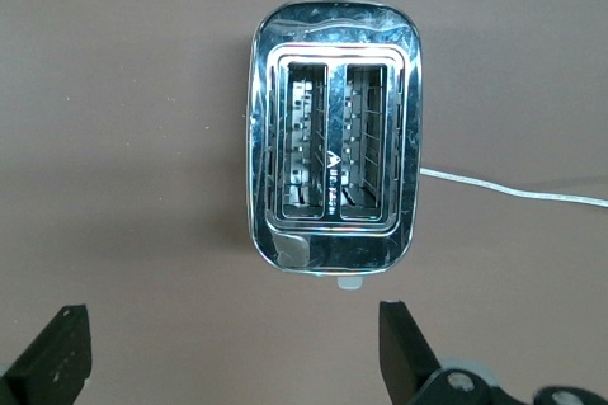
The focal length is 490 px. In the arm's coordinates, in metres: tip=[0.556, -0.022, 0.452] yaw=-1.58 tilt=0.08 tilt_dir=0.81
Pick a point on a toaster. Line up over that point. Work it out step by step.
Toaster: at (338, 154)
Going straight down, the gripper lands at: (270, 178)
Error right in the image ≈ 0.061 m
Error up in the image ≈ 0.023 m
Image right, in the arm's axes = (cos(yaw), sin(yaw)) = (cos(-1.58), sin(-1.58)) = (-0.009, -1.000)
Image up, in the arm's axes = (-sin(yaw), cos(yaw)) = (1.000, -0.009)
Move = error right · image right + error up · image up = 0.061 · (-0.009, -1.000) + 0.023 · (1.000, -0.009) = (0.022, -0.061) m
New position = tip + move = (0.556, -0.022) + (0.022, -0.061) = (0.578, -0.083) m
Length of the move = √(0.022² + (-0.061)²) = 0.065 m
Lined up before the move (within 0.02 m)? 0.065 ≥ 0.02, so no
